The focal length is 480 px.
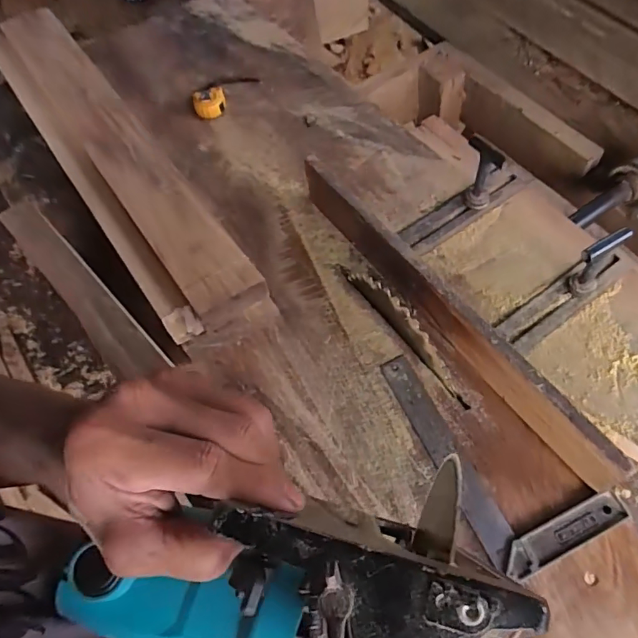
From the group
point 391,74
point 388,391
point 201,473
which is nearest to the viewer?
point 201,473

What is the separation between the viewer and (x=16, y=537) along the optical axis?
26.1 cm

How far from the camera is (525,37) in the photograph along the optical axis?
1225 millimetres

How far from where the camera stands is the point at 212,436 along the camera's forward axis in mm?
198

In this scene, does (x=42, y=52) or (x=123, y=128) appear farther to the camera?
(x=42, y=52)

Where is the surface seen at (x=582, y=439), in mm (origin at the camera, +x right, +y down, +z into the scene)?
(318, 146, 531)

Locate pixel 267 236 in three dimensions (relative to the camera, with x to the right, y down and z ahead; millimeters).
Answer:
(-88, -143, 897)

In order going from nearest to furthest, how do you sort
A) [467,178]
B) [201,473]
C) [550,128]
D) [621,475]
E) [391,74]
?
[201,473] → [621,475] → [467,178] → [550,128] → [391,74]

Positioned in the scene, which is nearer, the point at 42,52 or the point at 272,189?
the point at 272,189

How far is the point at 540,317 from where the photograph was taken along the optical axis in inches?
28.54

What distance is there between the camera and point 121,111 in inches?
37.36

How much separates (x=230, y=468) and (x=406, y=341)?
556 mm

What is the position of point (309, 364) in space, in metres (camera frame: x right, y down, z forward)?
(-0.012, 0.075, 0.741)

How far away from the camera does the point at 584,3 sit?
1.038 m

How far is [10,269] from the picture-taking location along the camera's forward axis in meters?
2.051

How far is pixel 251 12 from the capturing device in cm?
125.8

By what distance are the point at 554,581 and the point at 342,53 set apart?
2.456 metres

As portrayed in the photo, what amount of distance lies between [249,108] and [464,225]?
1.776 feet

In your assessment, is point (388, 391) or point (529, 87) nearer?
point (388, 391)

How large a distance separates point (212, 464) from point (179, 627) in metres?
0.105

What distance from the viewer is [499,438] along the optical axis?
0.638 m

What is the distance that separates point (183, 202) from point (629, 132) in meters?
0.984

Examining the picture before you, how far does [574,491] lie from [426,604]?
0.548m
